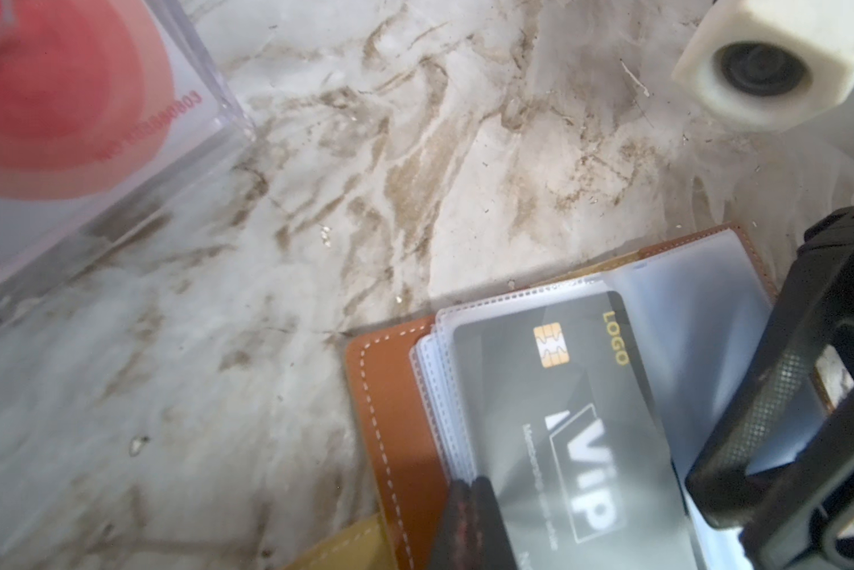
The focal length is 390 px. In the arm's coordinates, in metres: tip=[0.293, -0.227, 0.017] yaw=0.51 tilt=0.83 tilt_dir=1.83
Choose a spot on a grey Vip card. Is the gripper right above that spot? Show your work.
Grey Vip card: at (573, 429)
Where the gripper would land: (456, 502)
Offset right in the picture ~ 0.029 m
Offset up in the picture ~ 0.017 m
Picture right, in the arm's axes = (cos(yaw), sin(yaw)) = (cos(0.51), sin(0.51)) = (0.873, 0.488)
Picture up, in the arm's axes = (-sin(yaw), cos(yaw)) = (-0.488, 0.873)
Move = offset right * picture right + offset up * picture up = 0.029 * (0.873, 0.488) + 0.017 * (-0.488, 0.873) = (0.017, 0.029) m
Target = tip + move = (0.293, -0.227) + (0.017, 0.029) = (0.310, -0.198) m
Distance to move = sqrt(0.017**2 + 0.029**2) = 0.034 m
Lined up (within 0.02 m)? 0.034 >= 0.02, so no
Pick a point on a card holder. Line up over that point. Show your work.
Card holder: at (392, 400)
Where the gripper would land: (456, 502)
Offset right in the picture ~ -0.019 m
Offset up in the picture ~ 0.025 m
Picture right, in the arm's axes = (cos(yaw), sin(yaw)) = (cos(0.51), sin(0.51)) = (0.873, 0.488)
Picture up, in the arm's axes = (-sin(yaw), cos(yaw)) = (-0.488, 0.873)
Move = offset right * picture right + offset up * picture up = -0.019 * (0.873, 0.488) + 0.025 * (-0.488, 0.873) = (-0.029, 0.013) m
Target = tip + move = (0.293, -0.227) + (-0.029, 0.013) = (0.264, -0.214) m
Distance to move = sqrt((-0.029)**2 + 0.013**2) = 0.032 m
Lined up to begin with (within 0.02 m)? 0.032 >= 0.02, so no
